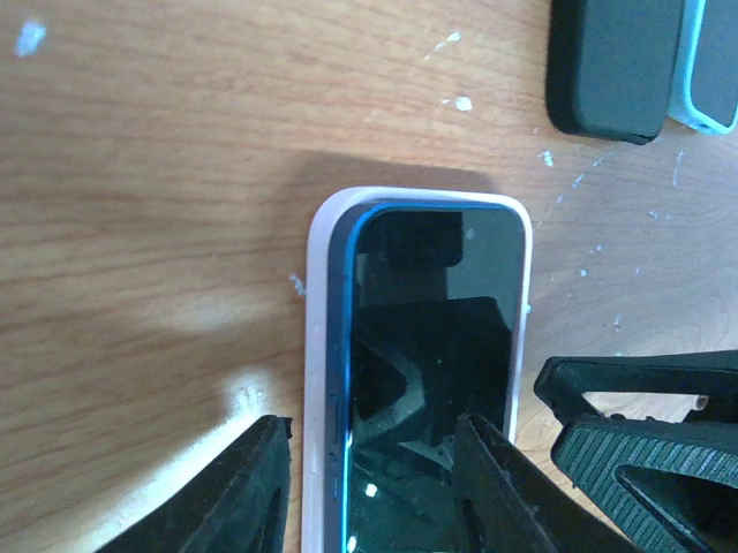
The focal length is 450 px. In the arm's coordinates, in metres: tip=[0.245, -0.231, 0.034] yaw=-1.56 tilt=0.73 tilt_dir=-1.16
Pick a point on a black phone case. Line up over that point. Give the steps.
Black phone case: pixel (611, 46)
Going straight down, the gripper lands at: (342, 424)
Gap right in the image ≈ 0.115 m
Gap up in the image ≈ 0.103 m
Image right, in the arm's axes = (cos(yaw), sin(yaw)) = (cos(-1.56), sin(-1.56)) = (0.011, -1.000)
Image up, in the arm's axes = (-sin(yaw), cos(yaw)) = (1.000, 0.011)
Move = gap right × image right + gap up × image up = 0.115 × (0.011, -1.000) + 0.103 × (1.000, 0.011) = (0.104, -0.114) m
Target = tip + move = (0.245, -0.231) + (0.104, -0.114) = (0.349, -0.345) m
Length of the move = √(0.104² + (-0.114)²) = 0.154 m
Already lined up (within 0.02 m)? 0.154 ≥ 0.02, so no
